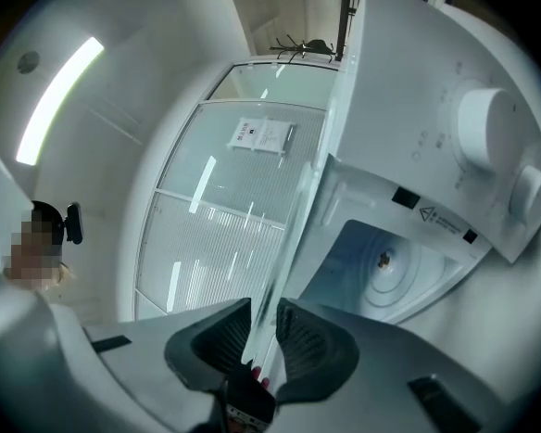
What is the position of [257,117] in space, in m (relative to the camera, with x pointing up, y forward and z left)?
(0.877, 1.111, 0.104)

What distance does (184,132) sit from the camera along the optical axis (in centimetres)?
123.6

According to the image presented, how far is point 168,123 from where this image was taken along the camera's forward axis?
1.31 m

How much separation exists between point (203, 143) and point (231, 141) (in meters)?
0.29

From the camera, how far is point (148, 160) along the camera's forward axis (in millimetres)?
1255

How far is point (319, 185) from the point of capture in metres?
0.10

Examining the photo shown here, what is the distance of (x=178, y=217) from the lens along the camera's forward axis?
1060mm

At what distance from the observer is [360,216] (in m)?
0.10

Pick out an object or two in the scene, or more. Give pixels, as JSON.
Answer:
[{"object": "plate", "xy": [412, 271]}]

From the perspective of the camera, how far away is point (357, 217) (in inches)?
4.05

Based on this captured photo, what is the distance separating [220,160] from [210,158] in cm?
11.4

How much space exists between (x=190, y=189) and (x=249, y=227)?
24.90 inches

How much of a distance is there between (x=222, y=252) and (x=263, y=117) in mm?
1170

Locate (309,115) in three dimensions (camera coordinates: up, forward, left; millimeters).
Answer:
(854, 1041, -332)

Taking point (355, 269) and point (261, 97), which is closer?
point (355, 269)

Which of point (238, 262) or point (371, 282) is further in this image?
point (238, 262)

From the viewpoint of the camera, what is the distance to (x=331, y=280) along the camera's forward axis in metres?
0.38

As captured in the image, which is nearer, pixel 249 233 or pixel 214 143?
pixel 249 233
